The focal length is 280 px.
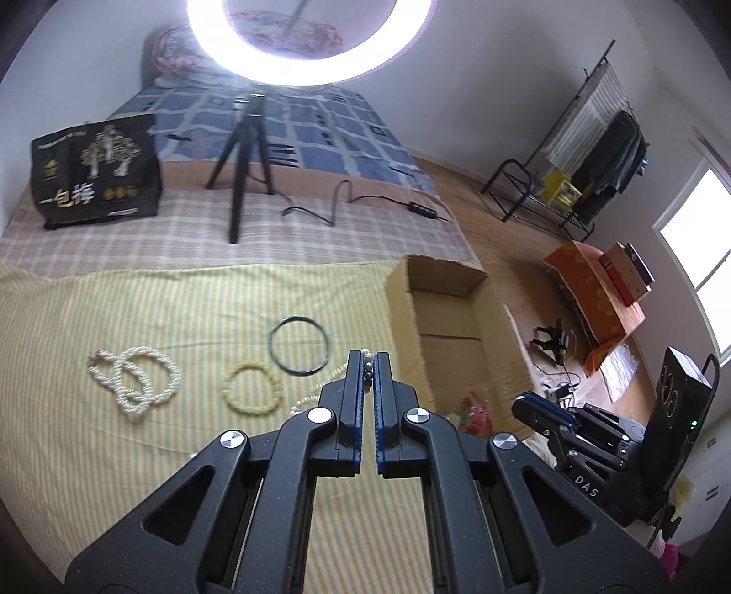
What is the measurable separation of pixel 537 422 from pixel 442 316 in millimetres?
250

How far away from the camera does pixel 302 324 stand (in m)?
0.322

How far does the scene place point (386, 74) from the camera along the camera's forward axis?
1248 millimetres

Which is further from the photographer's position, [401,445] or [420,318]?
[420,318]

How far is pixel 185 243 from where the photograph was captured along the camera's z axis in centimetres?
31.8

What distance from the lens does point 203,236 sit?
338mm

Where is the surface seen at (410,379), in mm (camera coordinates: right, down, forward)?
(49, 100, 298)

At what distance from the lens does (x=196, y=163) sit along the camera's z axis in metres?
0.416

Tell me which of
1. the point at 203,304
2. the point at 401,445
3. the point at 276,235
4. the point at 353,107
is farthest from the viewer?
the point at 353,107

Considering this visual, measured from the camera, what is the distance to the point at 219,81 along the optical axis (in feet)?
2.301

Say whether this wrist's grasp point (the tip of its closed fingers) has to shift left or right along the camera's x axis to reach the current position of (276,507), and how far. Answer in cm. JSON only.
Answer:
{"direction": "left", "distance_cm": 1.8}

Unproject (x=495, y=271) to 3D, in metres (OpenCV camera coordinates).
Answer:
(0.623, -0.084, 1.263)

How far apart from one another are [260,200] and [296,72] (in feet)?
0.739

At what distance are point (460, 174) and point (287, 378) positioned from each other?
2087 mm

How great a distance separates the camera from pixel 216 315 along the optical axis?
281mm

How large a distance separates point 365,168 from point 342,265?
378mm

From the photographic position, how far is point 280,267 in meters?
0.350

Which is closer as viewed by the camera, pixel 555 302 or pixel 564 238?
pixel 555 302

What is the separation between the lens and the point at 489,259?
131.5 cm

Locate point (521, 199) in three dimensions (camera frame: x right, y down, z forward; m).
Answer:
(1.015, -0.586, 1.589)

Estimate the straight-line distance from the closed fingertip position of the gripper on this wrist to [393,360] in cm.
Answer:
21.7

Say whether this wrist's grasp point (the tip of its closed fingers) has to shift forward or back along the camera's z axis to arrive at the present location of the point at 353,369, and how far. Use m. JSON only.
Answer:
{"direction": "back", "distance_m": 0.027}

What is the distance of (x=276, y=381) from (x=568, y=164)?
227.9 cm

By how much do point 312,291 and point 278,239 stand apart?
0.327 ft

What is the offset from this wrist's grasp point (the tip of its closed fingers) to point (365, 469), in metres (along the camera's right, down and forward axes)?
(-0.001, 0.150, 0.115)

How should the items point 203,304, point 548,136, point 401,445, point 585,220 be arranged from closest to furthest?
point 401,445
point 203,304
point 548,136
point 585,220

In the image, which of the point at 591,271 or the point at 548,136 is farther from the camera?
the point at 548,136
